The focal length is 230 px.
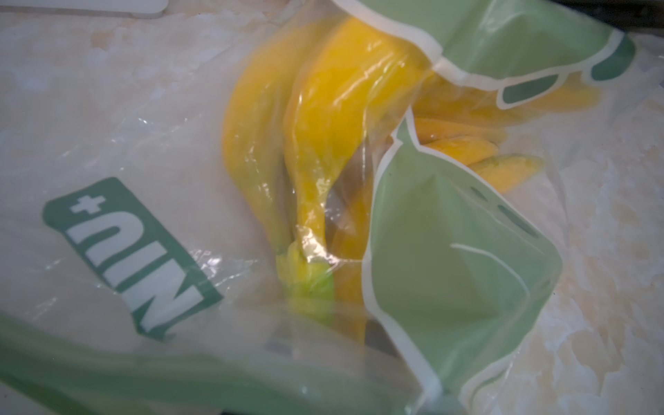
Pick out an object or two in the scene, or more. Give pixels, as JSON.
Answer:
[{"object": "green zip strip", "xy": [108, 374]}]

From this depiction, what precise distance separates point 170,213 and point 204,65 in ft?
0.380

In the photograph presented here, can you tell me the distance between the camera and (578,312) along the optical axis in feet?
0.528

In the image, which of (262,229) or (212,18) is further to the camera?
(212,18)

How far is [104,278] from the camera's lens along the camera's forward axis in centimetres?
11.3

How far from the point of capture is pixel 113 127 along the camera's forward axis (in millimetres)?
146

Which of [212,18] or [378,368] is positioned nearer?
[378,368]

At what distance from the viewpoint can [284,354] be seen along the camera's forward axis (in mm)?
86

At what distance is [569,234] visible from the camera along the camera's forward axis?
18.7 centimetres

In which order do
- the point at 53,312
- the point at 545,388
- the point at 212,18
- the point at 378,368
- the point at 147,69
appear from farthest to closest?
1. the point at 212,18
2. the point at 147,69
3. the point at 545,388
4. the point at 53,312
5. the point at 378,368

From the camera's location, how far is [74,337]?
0.104 m

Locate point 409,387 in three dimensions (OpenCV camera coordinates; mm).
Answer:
(22, 48, 64)

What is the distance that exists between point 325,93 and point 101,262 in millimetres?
134

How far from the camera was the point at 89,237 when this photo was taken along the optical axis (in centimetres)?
11.9

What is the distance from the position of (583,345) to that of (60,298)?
0.298 m

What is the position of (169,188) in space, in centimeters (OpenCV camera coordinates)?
(-9.4, -0.7, 13.8)

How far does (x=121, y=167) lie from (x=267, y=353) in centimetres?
13.5

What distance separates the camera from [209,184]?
0.472ft
